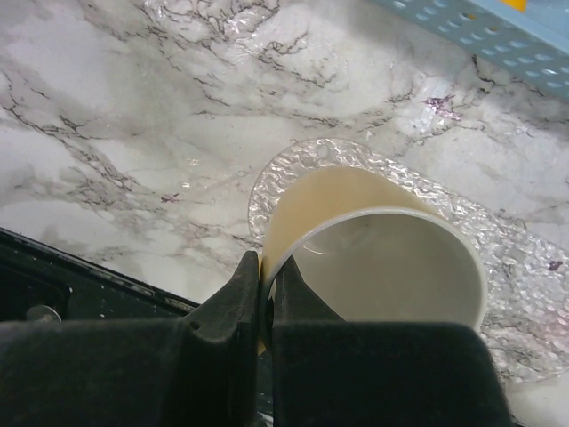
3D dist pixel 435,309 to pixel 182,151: 19.2 cm
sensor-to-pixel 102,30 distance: 23.1 cm
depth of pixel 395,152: 24.2 cm
